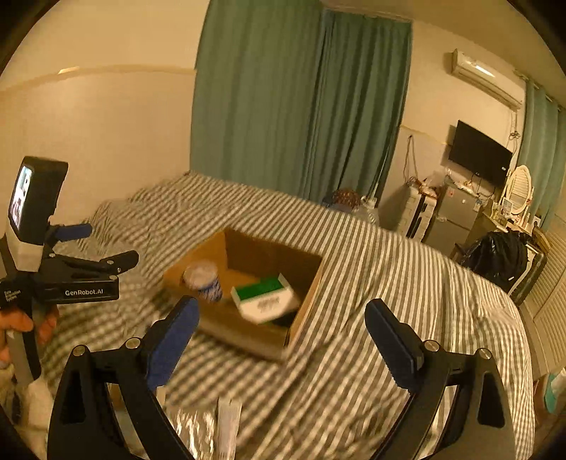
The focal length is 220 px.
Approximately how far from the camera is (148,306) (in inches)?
13.68

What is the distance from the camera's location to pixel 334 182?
2.405 m

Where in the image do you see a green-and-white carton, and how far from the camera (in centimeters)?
(265,299), 33.5 centimeters

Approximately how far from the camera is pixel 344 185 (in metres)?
2.399

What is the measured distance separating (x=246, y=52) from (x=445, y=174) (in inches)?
80.52

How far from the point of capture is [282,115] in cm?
160.9

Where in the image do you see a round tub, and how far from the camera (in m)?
[203,278], 0.353 m

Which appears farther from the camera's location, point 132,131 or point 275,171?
point 275,171

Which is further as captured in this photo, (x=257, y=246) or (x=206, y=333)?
(x=257, y=246)

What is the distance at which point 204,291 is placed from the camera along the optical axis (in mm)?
343

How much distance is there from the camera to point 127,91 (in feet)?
1.577

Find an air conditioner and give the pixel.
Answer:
(486, 80)

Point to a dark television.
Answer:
(479, 153)

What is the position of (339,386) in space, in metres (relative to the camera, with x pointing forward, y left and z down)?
(0.267, -0.087, 0.228)

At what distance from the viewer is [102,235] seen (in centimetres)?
48.4

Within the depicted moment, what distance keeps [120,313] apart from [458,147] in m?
2.536

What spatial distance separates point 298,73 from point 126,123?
5.316ft

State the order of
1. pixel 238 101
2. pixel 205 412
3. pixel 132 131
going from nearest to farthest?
1. pixel 205 412
2. pixel 132 131
3. pixel 238 101

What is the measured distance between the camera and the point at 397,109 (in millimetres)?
1715

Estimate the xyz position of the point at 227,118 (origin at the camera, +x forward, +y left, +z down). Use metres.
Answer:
(1.101, 0.317, -0.689)

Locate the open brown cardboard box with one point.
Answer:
(304, 301)

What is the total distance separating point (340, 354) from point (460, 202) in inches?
74.36
